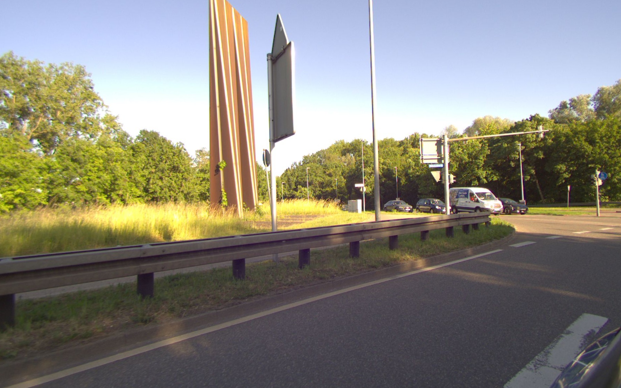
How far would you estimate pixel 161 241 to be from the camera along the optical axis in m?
9.54

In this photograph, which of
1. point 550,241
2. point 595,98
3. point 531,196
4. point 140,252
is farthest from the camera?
point 595,98

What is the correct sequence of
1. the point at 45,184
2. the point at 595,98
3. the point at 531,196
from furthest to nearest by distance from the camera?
the point at 595,98, the point at 531,196, the point at 45,184

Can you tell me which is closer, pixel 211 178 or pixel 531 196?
pixel 211 178

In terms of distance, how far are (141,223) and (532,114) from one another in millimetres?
58570

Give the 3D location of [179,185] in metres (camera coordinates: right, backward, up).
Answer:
(-22.77, -60.02, 1.52)

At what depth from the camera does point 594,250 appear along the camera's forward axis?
29.2 ft

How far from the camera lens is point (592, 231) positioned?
13470 mm

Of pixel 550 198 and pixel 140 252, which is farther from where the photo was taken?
pixel 550 198

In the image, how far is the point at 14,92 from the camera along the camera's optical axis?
5288 centimetres

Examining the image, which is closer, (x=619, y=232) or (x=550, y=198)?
(x=619, y=232)

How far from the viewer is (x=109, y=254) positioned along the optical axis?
316 inches

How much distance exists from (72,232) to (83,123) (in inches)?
2444

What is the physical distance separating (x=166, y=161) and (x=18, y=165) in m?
27.4

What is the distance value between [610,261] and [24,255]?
42.9 feet

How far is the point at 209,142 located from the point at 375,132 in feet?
38.8

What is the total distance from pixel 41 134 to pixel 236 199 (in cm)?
6309

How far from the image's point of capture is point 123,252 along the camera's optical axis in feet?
28.0

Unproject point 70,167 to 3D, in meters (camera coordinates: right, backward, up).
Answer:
(-31.33, -44.80, 3.36)

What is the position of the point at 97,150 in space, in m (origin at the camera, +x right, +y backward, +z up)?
(-28.90, -46.54, 5.72)

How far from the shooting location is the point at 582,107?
2370 inches

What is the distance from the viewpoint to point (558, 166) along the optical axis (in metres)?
47.1

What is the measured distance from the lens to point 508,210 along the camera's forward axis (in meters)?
31.8
